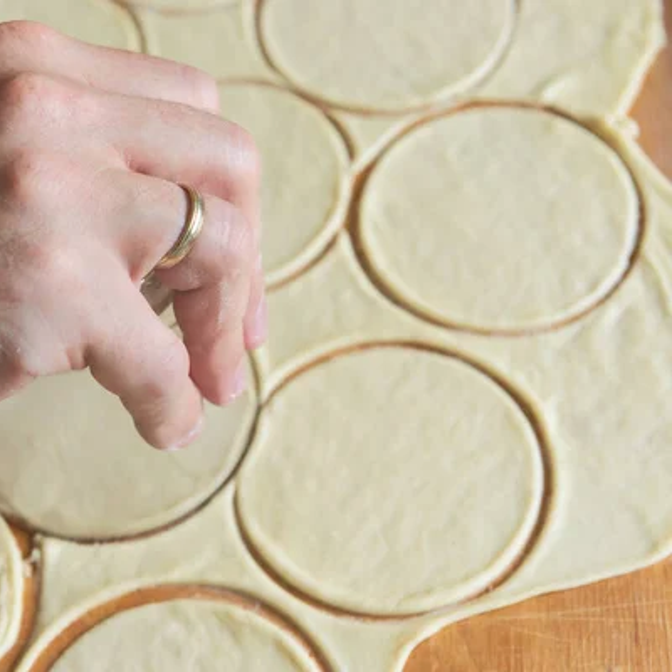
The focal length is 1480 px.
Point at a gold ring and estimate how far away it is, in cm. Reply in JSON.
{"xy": [185, 231], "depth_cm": 37.3}
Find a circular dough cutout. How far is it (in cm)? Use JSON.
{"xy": [392, 481], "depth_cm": 43.0}
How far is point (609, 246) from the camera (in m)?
0.460
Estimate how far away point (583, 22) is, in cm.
50.5
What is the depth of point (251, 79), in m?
0.508
